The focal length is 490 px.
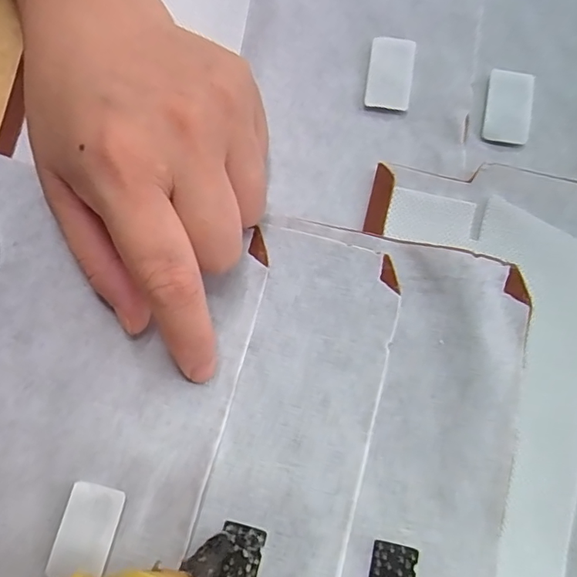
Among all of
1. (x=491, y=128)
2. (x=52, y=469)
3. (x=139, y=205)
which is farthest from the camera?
(x=491, y=128)

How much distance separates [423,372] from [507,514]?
0.059 meters

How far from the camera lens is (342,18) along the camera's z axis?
221 millimetres

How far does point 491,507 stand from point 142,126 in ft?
0.590

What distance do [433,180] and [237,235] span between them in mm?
88

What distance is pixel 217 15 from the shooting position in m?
0.233

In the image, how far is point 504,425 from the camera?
18.6 centimetres

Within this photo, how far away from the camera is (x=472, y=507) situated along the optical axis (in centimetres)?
18.1

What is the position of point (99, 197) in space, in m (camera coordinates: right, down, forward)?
(-0.059, -0.029, 0.155)

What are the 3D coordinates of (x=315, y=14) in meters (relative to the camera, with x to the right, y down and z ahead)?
(0.012, -0.124, 0.223)

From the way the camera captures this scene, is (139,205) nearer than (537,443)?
Yes

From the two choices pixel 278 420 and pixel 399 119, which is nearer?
pixel 278 420

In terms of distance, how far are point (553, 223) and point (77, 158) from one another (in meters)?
0.178

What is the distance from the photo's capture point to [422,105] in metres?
0.214

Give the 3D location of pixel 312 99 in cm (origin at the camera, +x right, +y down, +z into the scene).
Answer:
(1.0, -8.2, 21.4)

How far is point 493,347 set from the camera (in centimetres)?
18.9

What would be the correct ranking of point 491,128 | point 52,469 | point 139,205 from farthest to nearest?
point 491,128 → point 52,469 → point 139,205

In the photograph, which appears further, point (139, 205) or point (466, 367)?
point (466, 367)

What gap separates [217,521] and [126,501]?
0.034 m

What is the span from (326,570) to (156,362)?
9.9 cm

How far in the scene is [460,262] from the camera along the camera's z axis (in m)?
0.194

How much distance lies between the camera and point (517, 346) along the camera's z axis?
0.191m

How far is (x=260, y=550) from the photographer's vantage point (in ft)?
0.586
